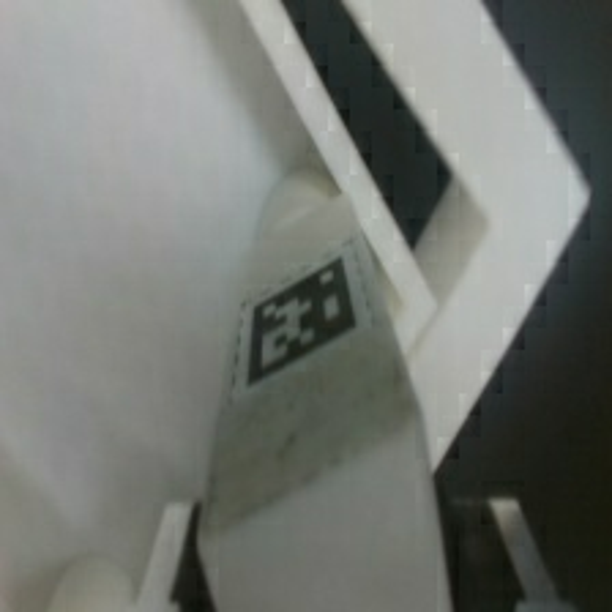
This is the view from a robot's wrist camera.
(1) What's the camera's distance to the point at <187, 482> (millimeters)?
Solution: 156 millimeters
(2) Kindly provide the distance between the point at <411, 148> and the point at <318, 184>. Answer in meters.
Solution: 0.030 meters
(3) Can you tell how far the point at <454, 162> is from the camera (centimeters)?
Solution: 10.9 centimeters
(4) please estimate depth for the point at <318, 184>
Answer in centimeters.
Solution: 13.0 centimeters
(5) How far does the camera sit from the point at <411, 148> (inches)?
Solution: 5.3 inches
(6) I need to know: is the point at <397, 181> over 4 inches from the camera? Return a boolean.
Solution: true
